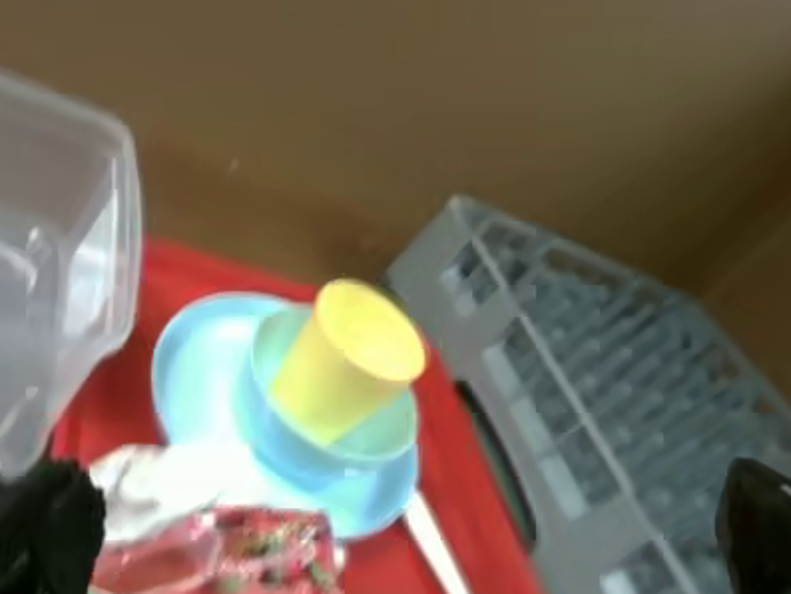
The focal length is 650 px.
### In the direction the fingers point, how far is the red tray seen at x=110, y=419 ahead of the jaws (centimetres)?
19.5

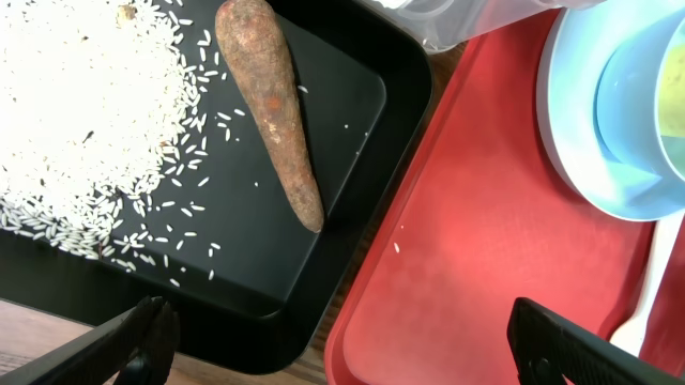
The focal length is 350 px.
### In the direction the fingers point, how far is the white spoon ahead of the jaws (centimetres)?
12.5

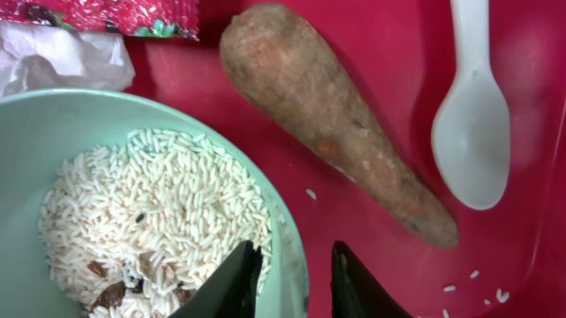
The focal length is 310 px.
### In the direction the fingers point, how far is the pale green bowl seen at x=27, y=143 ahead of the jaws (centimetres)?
2.4

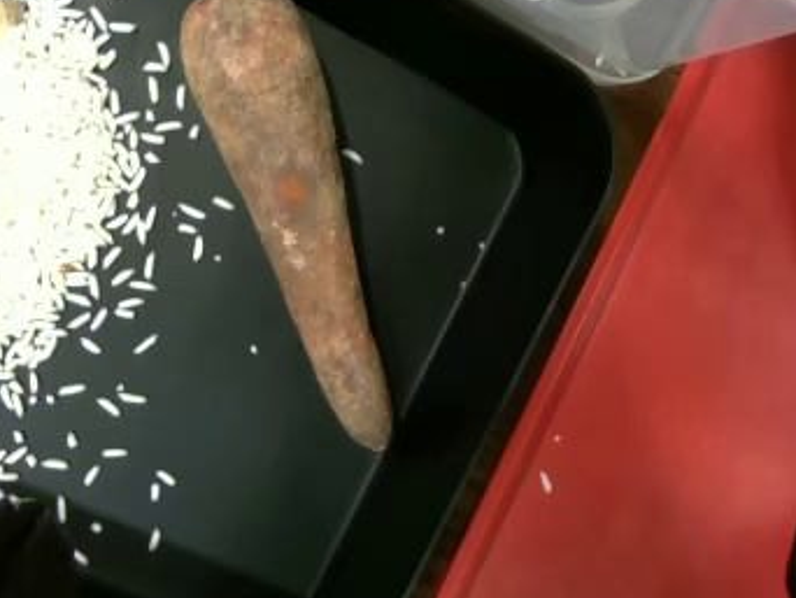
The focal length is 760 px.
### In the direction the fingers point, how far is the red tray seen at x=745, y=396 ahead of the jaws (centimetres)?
13.2

